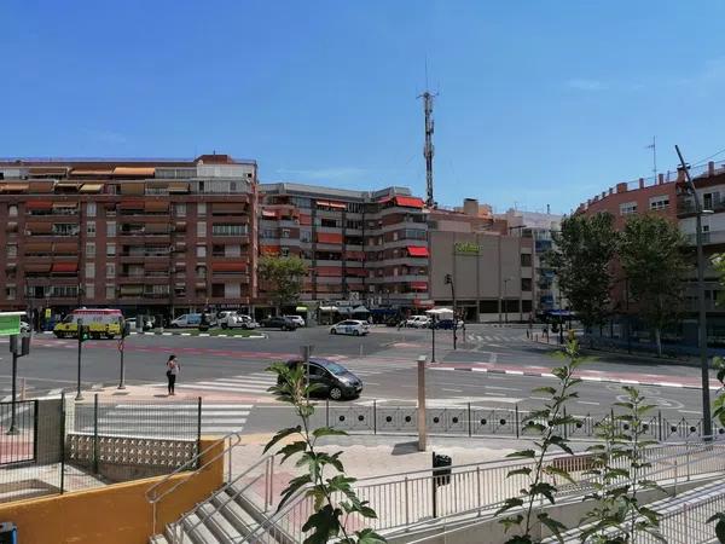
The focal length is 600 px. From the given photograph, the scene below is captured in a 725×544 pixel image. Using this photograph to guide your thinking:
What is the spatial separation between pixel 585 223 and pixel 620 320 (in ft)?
39.9

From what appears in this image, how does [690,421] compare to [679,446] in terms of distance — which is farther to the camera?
[690,421]

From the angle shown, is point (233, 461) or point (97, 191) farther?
point (97, 191)

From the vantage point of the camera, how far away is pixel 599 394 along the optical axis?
28.7 metres

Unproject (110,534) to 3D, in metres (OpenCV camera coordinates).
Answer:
(-4.25, 4.43, 10.20)

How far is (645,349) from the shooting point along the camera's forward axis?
171ft

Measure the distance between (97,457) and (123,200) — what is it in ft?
238

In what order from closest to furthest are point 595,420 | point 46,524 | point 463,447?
point 46,524
point 463,447
point 595,420

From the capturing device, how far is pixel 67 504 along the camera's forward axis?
989 cm

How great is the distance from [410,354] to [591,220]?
22.3 meters

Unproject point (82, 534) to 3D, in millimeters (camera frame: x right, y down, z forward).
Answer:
(-4620, 4341, 9992)

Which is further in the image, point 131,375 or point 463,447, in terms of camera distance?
point 131,375

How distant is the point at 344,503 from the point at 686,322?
54786mm

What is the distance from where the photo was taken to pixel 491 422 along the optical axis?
64.4 ft

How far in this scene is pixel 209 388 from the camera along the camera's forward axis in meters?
27.7

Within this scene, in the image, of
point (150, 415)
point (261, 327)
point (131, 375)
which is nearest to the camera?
point (150, 415)

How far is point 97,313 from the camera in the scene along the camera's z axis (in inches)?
2044

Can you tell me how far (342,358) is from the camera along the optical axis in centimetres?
4200

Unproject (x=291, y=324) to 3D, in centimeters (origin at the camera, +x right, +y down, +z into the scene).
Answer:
(-789, 587, 6756)

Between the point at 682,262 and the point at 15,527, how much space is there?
49.1 metres

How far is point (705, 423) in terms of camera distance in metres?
17.5

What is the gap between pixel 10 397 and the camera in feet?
79.6

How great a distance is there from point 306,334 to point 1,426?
5020cm
